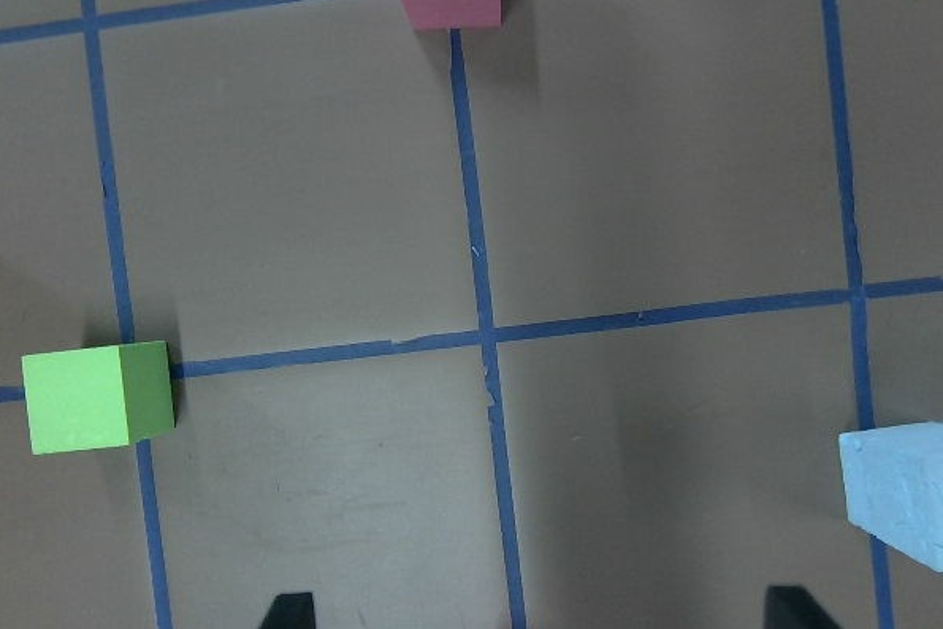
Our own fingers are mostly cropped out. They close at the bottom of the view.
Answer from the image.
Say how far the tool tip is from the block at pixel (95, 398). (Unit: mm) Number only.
366
